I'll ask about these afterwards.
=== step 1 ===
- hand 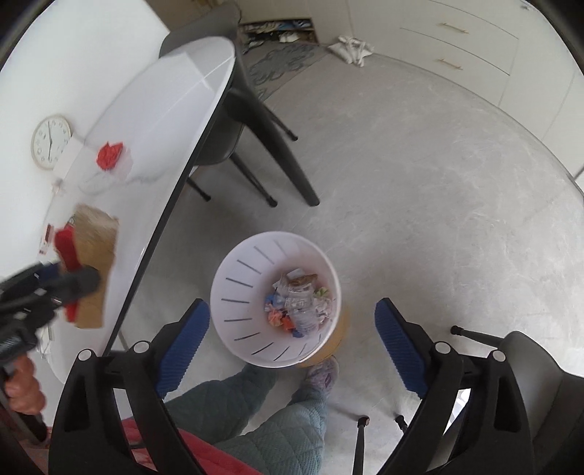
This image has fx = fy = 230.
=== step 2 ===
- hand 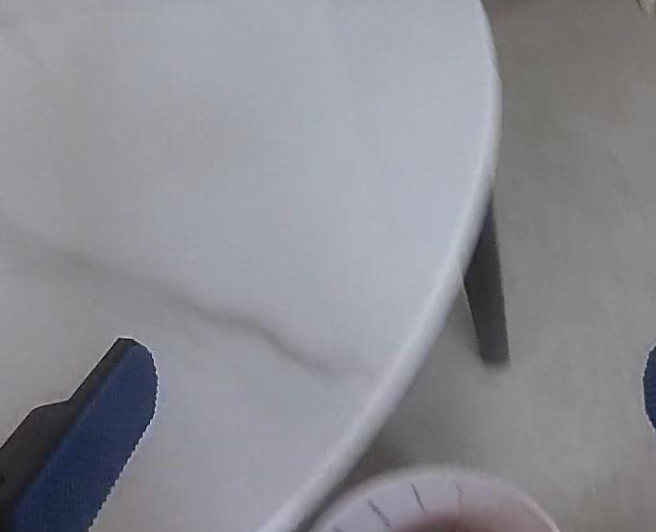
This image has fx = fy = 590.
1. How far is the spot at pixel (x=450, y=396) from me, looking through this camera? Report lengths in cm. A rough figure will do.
109
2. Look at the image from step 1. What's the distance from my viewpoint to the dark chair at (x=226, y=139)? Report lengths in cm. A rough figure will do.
70
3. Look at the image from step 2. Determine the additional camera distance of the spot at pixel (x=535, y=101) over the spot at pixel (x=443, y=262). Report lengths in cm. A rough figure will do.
104
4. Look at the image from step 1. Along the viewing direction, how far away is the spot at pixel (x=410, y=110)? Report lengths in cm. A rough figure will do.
101
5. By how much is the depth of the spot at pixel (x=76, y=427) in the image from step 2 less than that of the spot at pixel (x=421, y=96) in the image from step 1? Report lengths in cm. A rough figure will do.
93
